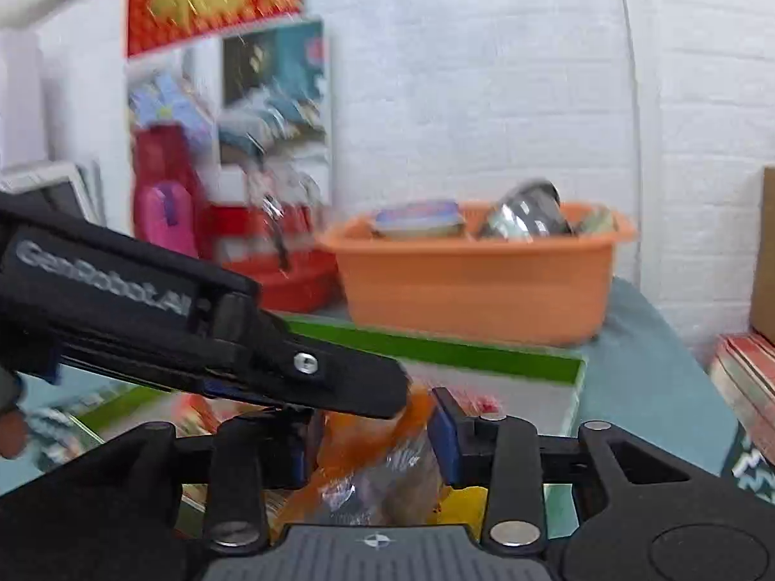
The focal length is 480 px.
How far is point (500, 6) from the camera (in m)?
0.568
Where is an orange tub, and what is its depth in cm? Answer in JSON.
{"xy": [541, 292], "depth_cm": 41.4}
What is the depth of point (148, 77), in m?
0.708
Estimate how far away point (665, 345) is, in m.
0.417
